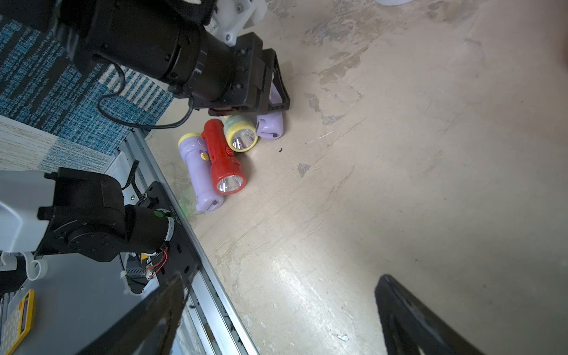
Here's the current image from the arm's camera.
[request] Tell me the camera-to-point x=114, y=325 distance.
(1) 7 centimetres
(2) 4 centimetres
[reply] (1)
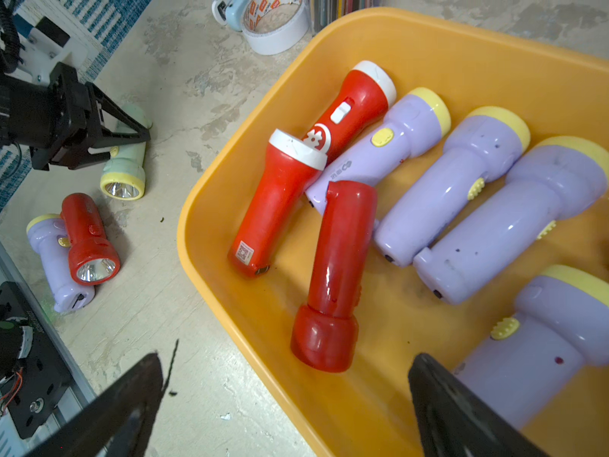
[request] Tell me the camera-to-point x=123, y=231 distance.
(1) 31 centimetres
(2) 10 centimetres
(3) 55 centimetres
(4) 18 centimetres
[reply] (1)
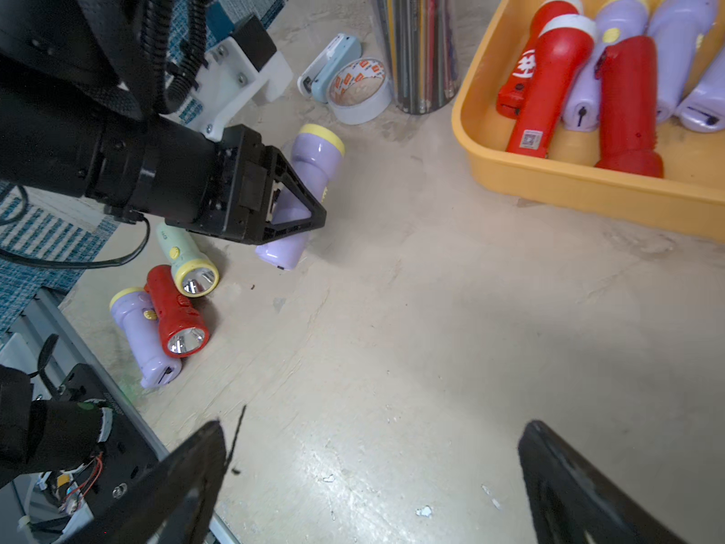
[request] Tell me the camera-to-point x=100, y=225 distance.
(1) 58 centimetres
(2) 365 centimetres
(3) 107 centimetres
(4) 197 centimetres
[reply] (1)
